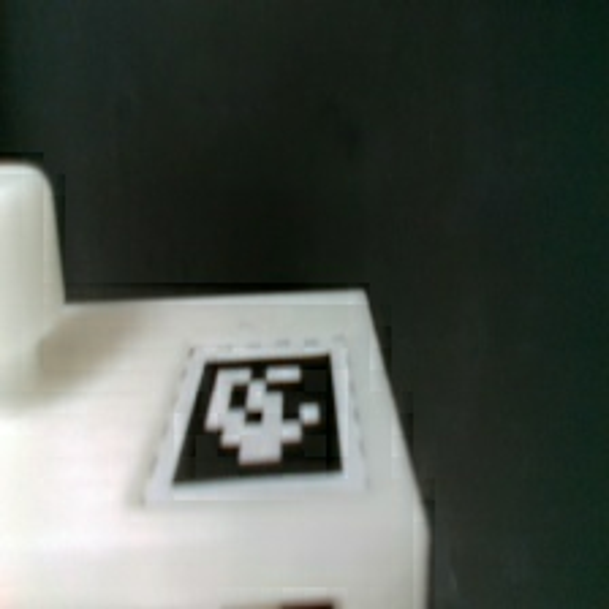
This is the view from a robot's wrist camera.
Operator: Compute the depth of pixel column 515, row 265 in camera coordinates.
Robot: about 0.133 m
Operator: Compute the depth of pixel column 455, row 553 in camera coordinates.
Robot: about 0.151 m
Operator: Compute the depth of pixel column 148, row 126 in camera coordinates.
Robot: about 0.126 m
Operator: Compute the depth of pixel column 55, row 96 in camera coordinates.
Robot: about 0.125 m
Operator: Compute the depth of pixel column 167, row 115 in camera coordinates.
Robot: about 0.126 m
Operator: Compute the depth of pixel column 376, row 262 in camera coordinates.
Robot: about 0.133 m
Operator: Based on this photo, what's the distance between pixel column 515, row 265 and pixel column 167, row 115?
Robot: about 0.108 m
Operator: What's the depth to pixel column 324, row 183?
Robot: about 0.129 m
